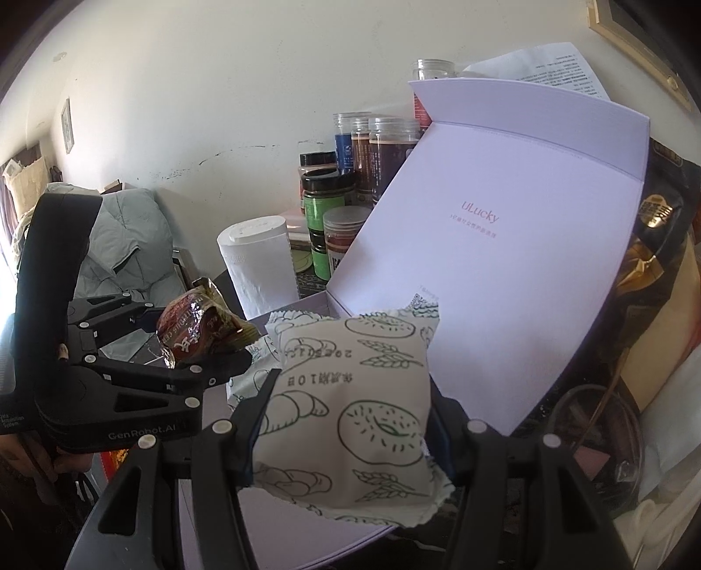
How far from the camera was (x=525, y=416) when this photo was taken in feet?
0.415

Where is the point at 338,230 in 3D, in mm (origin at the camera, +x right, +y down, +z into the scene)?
(-11, -81, 291)

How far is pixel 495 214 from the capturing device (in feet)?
0.556

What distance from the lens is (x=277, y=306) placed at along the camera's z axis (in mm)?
285

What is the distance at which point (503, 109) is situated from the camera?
14.9cm

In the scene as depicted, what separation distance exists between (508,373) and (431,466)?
98mm

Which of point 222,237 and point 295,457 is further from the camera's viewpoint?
point 222,237

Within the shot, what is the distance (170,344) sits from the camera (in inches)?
5.62

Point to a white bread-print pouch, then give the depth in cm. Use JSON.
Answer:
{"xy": [350, 403], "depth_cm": 8.1}

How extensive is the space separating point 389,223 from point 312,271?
211mm

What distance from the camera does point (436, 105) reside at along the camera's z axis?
206mm

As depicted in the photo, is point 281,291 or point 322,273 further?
point 322,273

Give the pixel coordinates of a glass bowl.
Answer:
(596, 438)

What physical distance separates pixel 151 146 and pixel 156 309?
792 mm

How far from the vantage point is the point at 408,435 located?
0.249 feet

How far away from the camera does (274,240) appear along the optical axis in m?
0.245

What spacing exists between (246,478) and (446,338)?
154 mm

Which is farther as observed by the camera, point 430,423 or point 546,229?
point 546,229

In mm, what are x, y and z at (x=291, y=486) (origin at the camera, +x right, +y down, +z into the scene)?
(-18, 59, 71)
